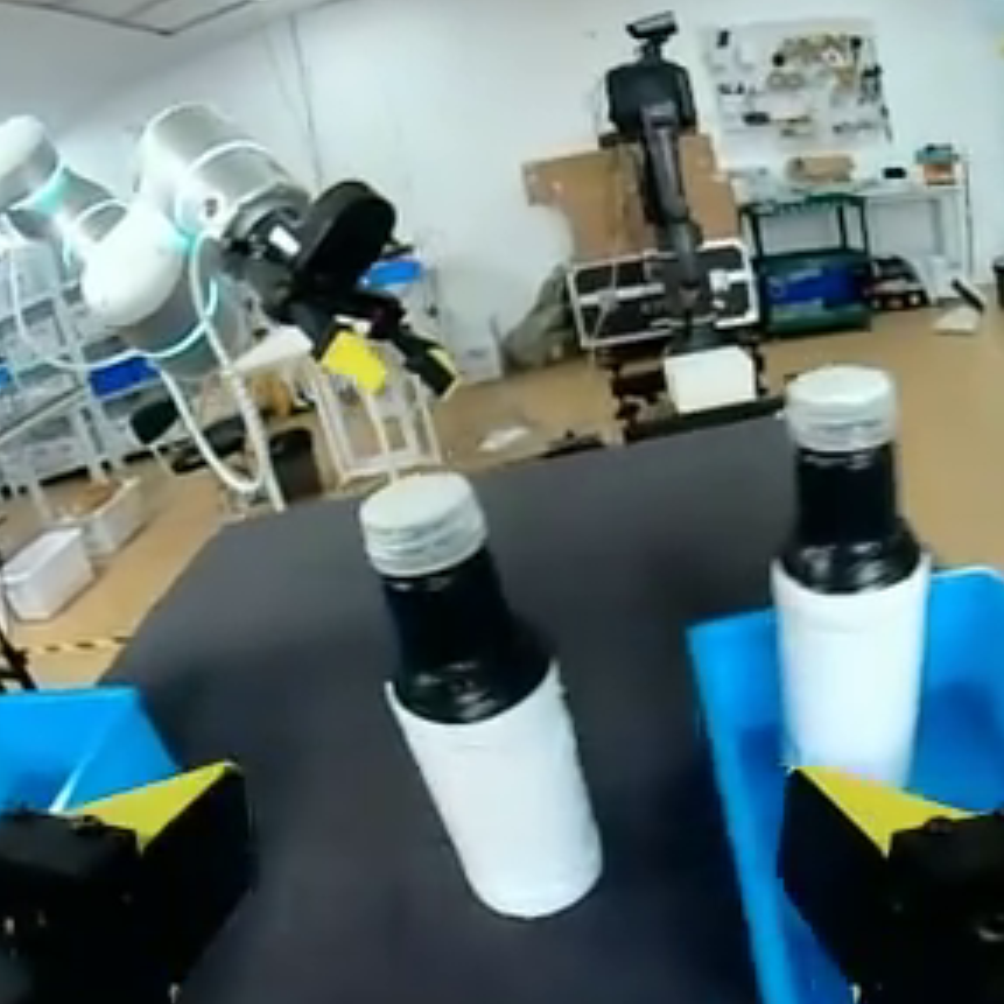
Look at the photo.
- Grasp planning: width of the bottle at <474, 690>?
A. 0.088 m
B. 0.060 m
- B
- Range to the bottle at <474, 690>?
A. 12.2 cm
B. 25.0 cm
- B
